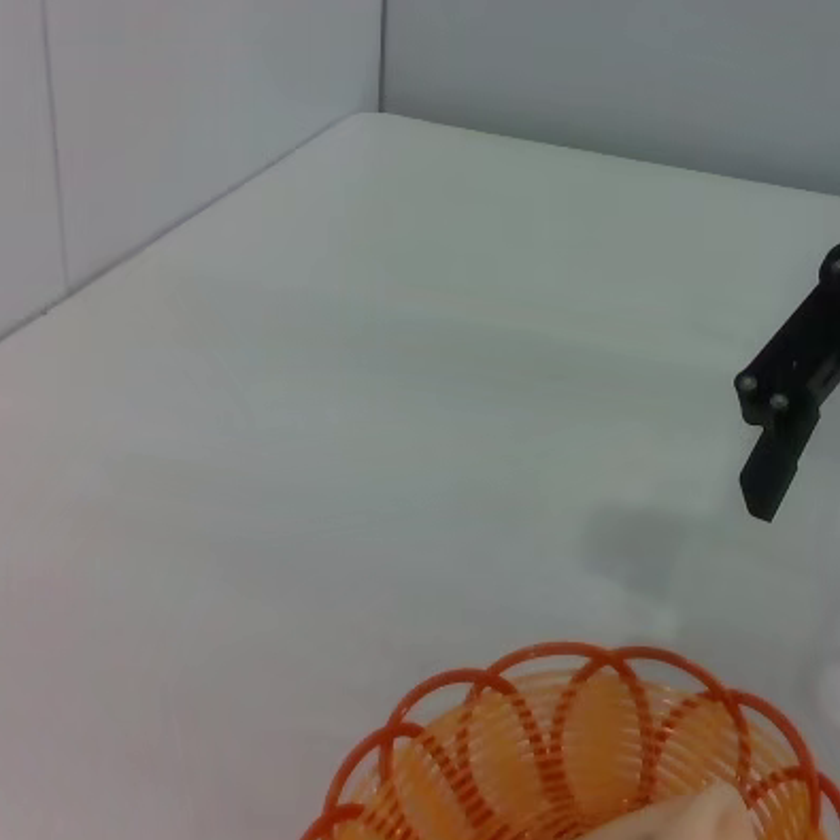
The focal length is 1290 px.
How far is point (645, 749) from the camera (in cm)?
37.0
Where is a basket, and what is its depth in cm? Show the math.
Position in the image: (568, 736)
Opposite edges: (339, 769), (817, 769)
Span in pixels = 817 - 339 = 478 px
True span: about 13.2 cm
Distance = focal length * true span / span in pixels = 1290 * 13.2 / 478 = 35.6 cm
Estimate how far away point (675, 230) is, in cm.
80.4
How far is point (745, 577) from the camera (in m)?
0.50
